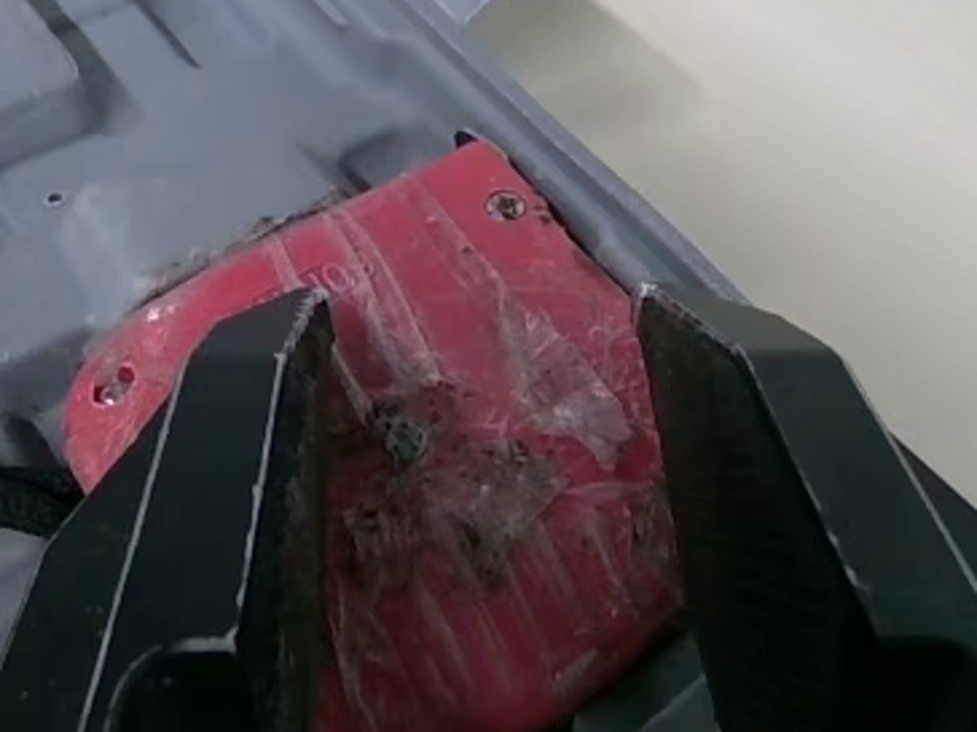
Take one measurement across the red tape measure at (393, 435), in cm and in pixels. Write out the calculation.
Physical size ≈ 5.4 cm
Endpoints: (237, 248), (602, 684)
Apparent size = sqrt((602 - 237)^2 + (684 - 248)^2) = 569 px
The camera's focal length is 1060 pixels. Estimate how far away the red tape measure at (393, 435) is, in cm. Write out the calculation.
Distance = focal length * physical size / apparent size = 1060 * 5.4 / 569 = 10.1 cm
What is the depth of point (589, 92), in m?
0.153
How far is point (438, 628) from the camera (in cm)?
9.0
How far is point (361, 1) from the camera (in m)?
0.138
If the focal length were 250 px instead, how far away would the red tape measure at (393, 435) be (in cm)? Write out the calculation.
Distance = focal length * physical size / apparent size = 250 * 5.4 / 569 = 2.4 cm
